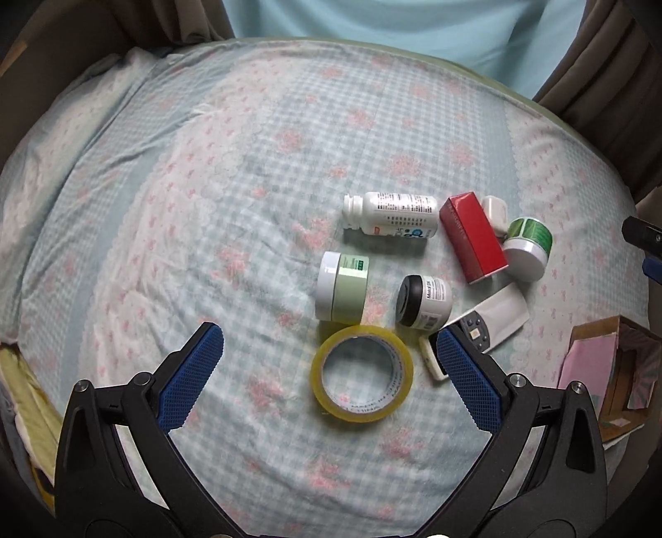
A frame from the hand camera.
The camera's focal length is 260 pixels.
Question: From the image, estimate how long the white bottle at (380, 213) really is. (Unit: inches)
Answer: Roughly 4.2 in

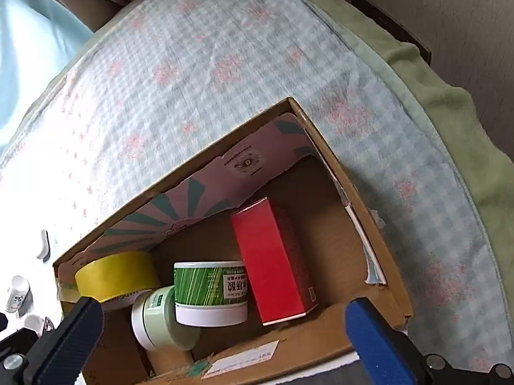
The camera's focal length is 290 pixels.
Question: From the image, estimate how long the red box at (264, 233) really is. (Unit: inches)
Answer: Roughly 4.1 in

